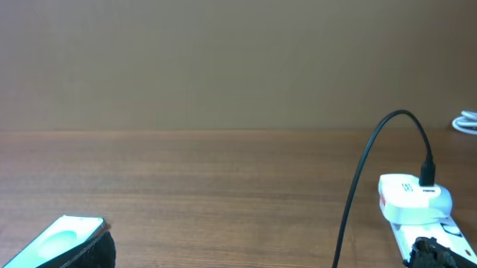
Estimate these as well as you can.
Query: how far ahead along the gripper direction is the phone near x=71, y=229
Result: approximately 221 millimeters
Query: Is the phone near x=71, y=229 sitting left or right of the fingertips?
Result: left
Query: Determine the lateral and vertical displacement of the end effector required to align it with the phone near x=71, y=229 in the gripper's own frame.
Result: 237 millimeters to the left, 187 millimeters down
